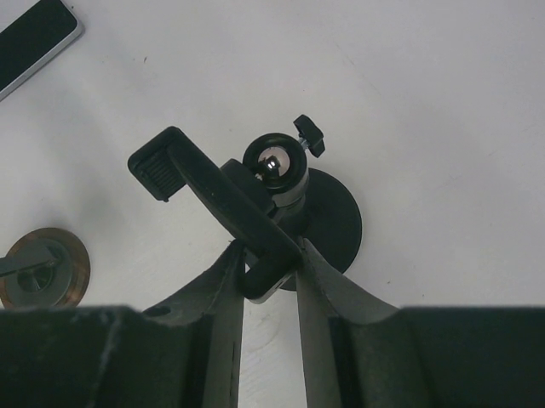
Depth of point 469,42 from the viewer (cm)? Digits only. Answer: 32.4
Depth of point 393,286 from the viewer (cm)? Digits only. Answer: 28.6
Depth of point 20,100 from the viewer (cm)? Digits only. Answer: 37.5
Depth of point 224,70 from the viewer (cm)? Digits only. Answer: 35.1
